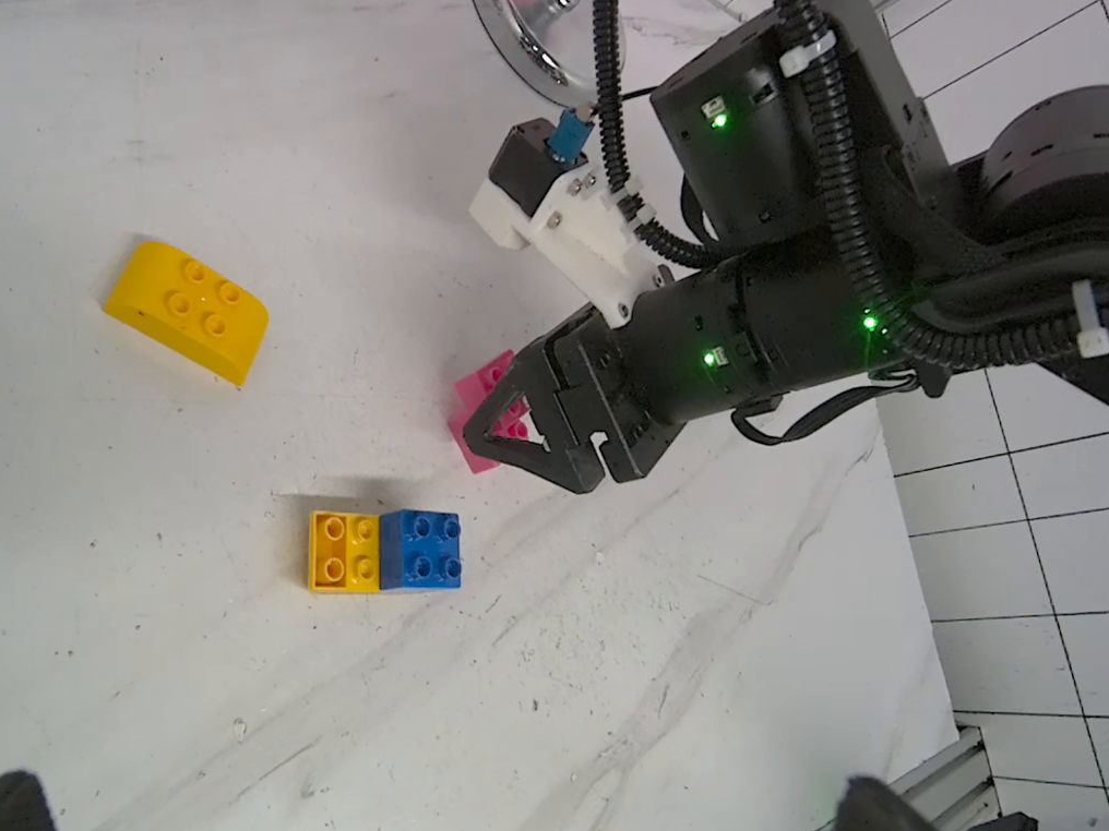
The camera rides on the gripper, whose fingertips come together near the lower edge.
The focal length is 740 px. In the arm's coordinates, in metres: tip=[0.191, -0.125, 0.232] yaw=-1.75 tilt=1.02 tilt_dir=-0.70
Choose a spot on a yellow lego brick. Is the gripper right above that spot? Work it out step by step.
Yellow lego brick: at (168, 299)
Spot straight below the gripper: (48, 740)
Gap right in the image ≈ 0.013 m
Gap up in the image ≈ 0.155 m
Image right, in the arm's axes = (cos(yaw), sin(yaw)) = (cos(-1.75), sin(-1.75)) = (-0.178, -0.984)
Image up, in the arm's axes = (-sin(yaw), cos(yaw)) = (0.984, -0.178)
Move = gap right · image right + gap up · image up = 0.013 · (-0.178, -0.984) + 0.155 · (0.984, -0.178) = (0.150, -0.040) m
Target = tip + move = (0.191, -0.125) + (0.150, -0.040) = (0.341, -0.165) m
Distance to move = √(0.150² + (-0.040)²) = 0.155 m
Lined up (within 0.02 m)? 0.155 ≥ 0.02, so no
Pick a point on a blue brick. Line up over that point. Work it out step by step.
Blue brick: at (424, 536)
Spot straight below the gripper: (48, 740)
Gap right in the image ≈ 0.129 m
Gap up in the image ≈ 0.075 m
Image right, in the arm's axes = (cos(yaw), sin(yaw)) = (cos(-1.75), sin(-1.75)) = (-0.178, -0.984)
Image up, in the arm's axes = (-sin(yaw), cos(yaw)) = (0.984, -0.178)
Move = gap right · image right + gap up · image up = 0.129 · (-0.178, -0.984) + 0.075 · (0.984, -0.178) = (0.051, -0.140) m
Target = tip + move = (0.191, -0.125) + (0.051, -0.140) = (0.242, -0.265) m
Distance to move = √(0.051² + (-0.140)²) = 0.149 m
Already lined up (within 0.02 m)? 0.149 ≥ 0.02, so no
